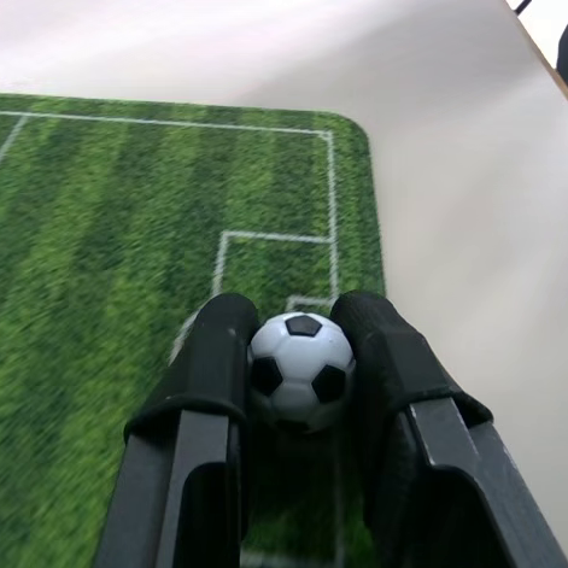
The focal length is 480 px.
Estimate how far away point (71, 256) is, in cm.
12.4
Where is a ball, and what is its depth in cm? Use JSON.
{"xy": [300, 352], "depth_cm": 7.9}
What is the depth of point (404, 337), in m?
0.075
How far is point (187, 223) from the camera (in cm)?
13.1
